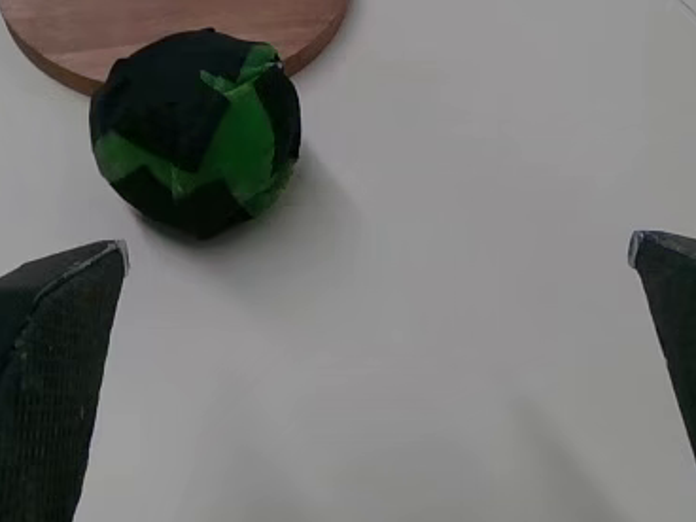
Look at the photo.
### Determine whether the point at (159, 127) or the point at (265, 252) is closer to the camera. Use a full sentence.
Between the point at (265, 252) and the point at (159, 127), the nearer to the camera turns out to be the point at (159, 127).

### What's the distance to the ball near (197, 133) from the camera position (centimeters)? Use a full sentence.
Seen from the camera, the ball near (197, 133) lies at a depth of 18.9 centimetres.

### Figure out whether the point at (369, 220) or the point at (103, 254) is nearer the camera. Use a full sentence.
For the point at (103, 254) versus the point at (369, 220), closer to the camera is the point at (103, 254).

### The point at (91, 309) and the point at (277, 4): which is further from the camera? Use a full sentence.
From the camera's viewpoint, the farther of the point at (91, 309) and the point at (277, 4) is the point at (277, 4).

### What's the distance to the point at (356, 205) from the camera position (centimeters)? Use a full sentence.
The point at (356, 205) appears at a camera distance of 24.7 centimetres.

